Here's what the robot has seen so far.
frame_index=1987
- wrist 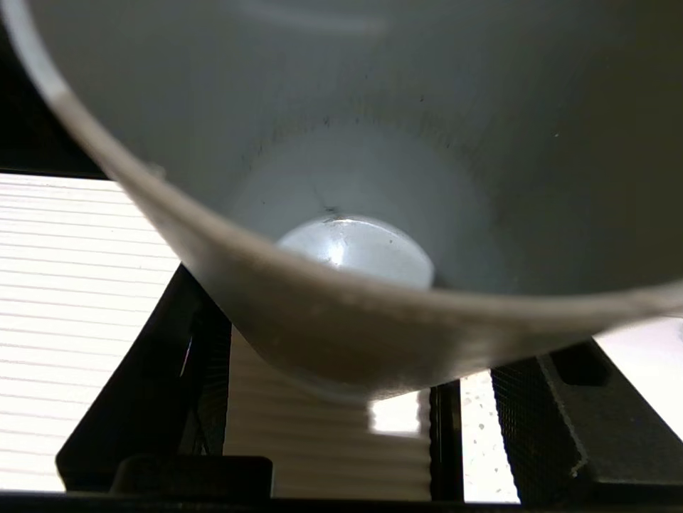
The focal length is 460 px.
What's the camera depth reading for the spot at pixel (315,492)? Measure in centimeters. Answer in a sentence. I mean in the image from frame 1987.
From where the picture was taken, the spot at pixel (315,492) is about 13.0 cm away.
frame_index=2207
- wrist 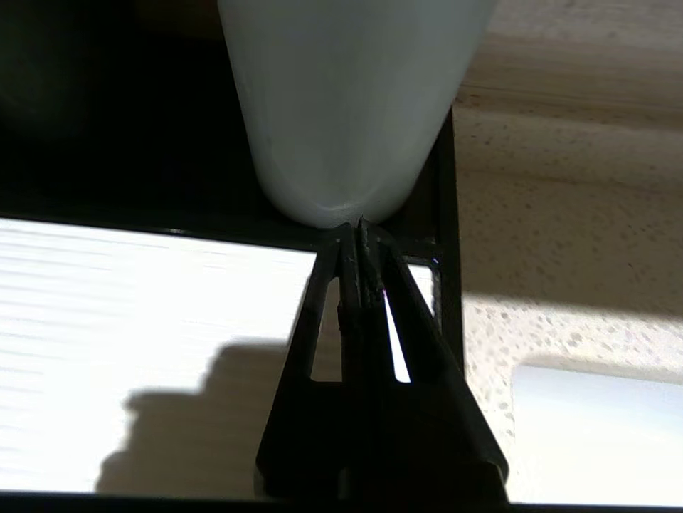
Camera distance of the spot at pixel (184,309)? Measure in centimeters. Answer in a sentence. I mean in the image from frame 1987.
The camera is separated from the spot at pixel (184,309) by 9.2 cm.
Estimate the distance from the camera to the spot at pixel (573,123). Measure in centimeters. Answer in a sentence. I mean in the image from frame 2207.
The distance from the camera to the spot at pixel (573,123) comes out to 24.1 cm.
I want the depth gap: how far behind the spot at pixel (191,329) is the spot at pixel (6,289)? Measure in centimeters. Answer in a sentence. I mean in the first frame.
The additional distance from the camera to the spot at pixel (6,289), beyond the spot at pixel (191,329), is 5.9 cm.
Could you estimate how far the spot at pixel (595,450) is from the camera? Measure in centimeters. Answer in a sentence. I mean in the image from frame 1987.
The distance between the lens and the spot at pixel (595,450) is 7.4 cm.
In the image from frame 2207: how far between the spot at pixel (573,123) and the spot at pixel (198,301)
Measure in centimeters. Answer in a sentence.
The spot at pixel (198,301) lies at a distance from the spot at pixel (573,123) of about 20.7 cm.
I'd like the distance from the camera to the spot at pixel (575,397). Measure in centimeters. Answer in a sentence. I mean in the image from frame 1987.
The spot at pixel (575,397) lies at roughly 8.3 cm from the camera.
